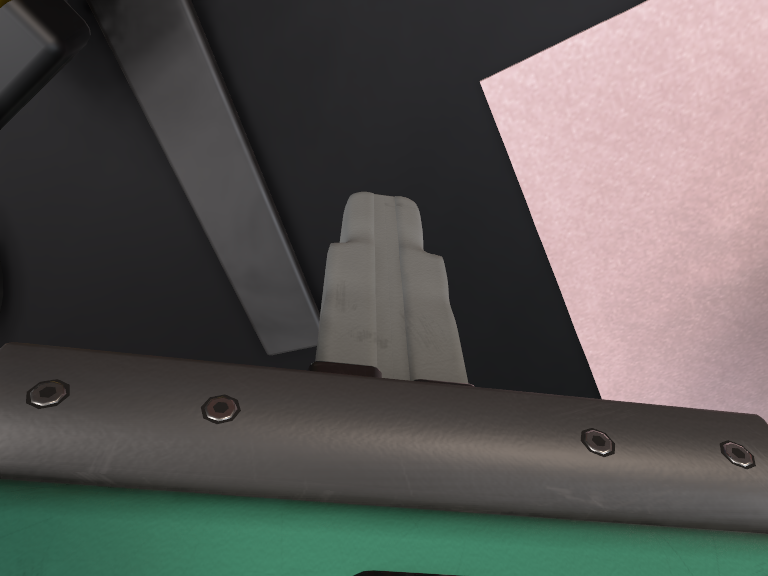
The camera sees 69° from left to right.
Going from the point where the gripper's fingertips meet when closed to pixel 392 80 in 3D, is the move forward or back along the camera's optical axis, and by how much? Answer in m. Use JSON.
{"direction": "forward", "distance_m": 0.079}

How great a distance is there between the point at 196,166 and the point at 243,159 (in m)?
0.022

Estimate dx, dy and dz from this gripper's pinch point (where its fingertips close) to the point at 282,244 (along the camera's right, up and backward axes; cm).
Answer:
(-4.9, 0.3, -11.7)

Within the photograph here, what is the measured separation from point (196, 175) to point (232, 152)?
0.021 metres

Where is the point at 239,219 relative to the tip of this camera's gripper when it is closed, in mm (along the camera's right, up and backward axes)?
(-68, 15, -108)

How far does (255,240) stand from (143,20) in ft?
0.344

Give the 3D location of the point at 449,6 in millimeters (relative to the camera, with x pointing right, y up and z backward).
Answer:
(26, 113, -226)

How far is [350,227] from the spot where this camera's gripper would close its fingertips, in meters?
0.024

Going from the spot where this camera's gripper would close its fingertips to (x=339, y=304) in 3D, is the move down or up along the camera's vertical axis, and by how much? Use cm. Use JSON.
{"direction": "down", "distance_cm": 2.2}

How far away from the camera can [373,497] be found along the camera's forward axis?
0.214 ft

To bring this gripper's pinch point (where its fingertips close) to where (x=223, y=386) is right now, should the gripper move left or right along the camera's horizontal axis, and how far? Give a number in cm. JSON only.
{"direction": "left", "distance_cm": 2.0}

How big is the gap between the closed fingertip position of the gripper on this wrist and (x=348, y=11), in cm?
11.3

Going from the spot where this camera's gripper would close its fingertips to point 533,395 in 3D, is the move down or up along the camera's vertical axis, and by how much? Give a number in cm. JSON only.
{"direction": "down", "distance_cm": 3.4}

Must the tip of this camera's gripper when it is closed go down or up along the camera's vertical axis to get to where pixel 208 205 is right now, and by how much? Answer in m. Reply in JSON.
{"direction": "up", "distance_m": 0.021}

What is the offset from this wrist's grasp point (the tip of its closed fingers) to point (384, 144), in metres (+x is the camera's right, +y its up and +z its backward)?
(0.002, 0.048, -0.096)

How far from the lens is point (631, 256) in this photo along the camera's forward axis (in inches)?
11.75

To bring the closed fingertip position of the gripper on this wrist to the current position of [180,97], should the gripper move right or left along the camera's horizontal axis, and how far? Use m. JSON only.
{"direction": "left", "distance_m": 0.084}

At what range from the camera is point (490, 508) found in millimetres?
67

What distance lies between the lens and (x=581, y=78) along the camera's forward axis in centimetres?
24.3

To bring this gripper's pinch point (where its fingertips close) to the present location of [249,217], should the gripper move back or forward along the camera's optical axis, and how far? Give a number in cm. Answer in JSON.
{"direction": "forward", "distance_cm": 10.7}
